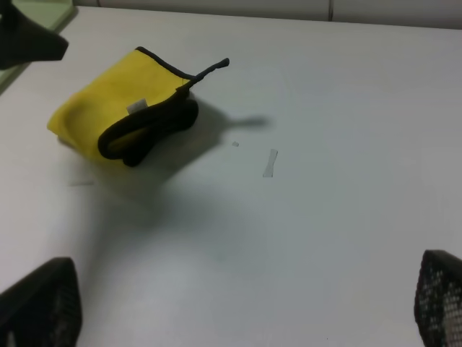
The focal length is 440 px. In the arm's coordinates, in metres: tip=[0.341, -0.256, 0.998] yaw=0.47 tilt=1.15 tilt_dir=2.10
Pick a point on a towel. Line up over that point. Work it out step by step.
Towel: pixel (107, 108)
Going straight down, the gripper lands: below the image
Gap right in the image ≈ -0.141 m
Gap up in the image ≈ 0.301 m
Image right, in the arm's axes = (cos(yaw), sin(yaw)) = (cos(0.47), sin(0.47)) = (0.892, 0.453)
Image up, in the arm's axes = (-sin(yaw), cos(yaw)) = (-0.453, 0.892)
Move = gap right × image right + gap up × image up = -0.141 × (0.892, 0.453) + 0.301 × (-0.453, 0.892) = (-0.262, 0.205) m
New position = tip + move = (0.341, -0.256) + (-0.262, 0.205) = (0.079, -0.051) m
Distance to move = √((-0.262)² + 0.205²) = 0.333 m
Already lined up (within 0.02 m)? 0.333 ≥ 0.02, so no
